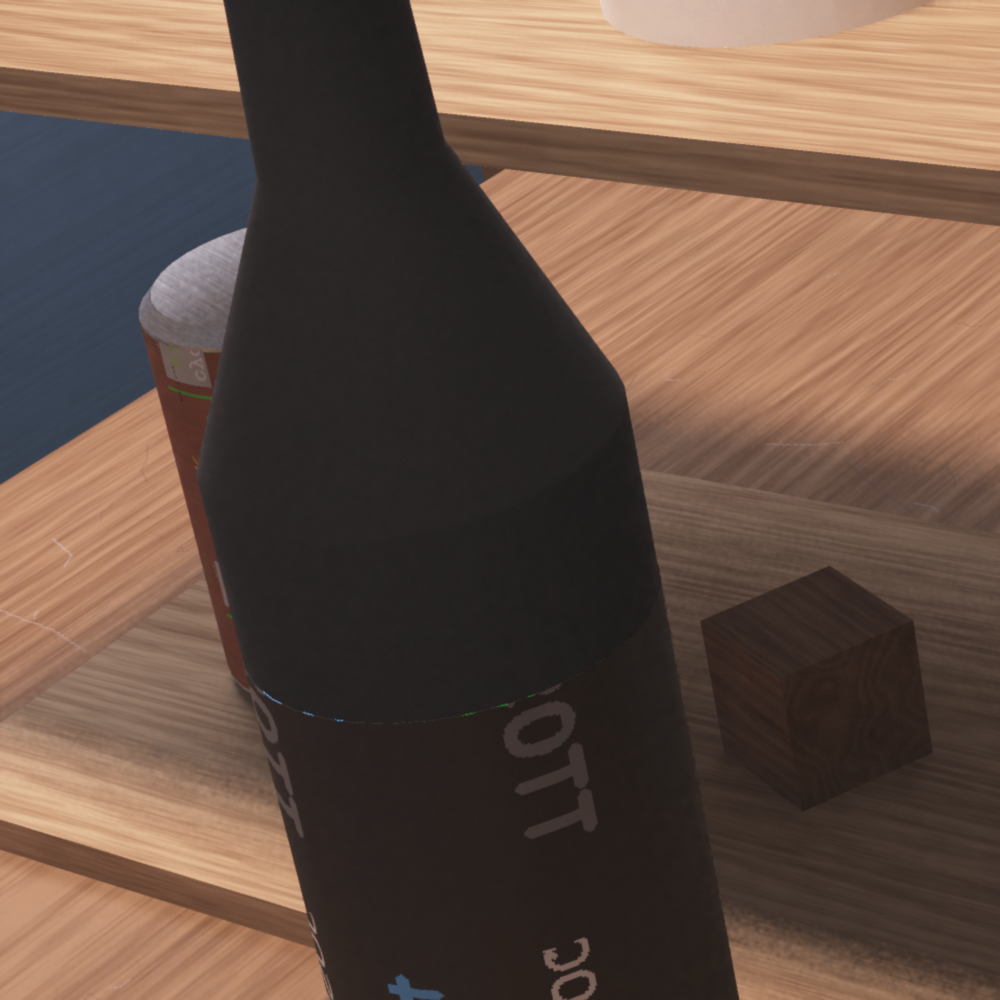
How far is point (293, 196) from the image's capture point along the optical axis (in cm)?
54.5

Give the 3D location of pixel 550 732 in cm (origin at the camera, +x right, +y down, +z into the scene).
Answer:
(0.9, 4.0, 56.7)

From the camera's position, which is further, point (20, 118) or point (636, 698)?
point (20, 118)

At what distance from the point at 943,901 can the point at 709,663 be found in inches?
3.58

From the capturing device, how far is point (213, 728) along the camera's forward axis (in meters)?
0.858

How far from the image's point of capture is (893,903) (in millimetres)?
734

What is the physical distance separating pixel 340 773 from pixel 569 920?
4.8 cm

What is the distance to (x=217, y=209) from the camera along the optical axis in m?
1.219

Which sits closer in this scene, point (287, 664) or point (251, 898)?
point (287, 664)

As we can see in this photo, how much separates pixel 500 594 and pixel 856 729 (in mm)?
236

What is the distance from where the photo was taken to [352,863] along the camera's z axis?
584 millimetres

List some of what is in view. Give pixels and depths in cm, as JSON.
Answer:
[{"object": "cube", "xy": [817, 687], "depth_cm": 76.2}]

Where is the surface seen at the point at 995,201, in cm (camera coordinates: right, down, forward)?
(8.2, -5.0, 55.4)

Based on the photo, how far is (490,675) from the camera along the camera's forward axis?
1.834ft

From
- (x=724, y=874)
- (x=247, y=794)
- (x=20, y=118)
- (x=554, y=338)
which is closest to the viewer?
(x=554, y=338)

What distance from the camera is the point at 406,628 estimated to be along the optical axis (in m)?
0.554

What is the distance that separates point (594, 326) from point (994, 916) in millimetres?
377

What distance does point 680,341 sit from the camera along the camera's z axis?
1.039 metres
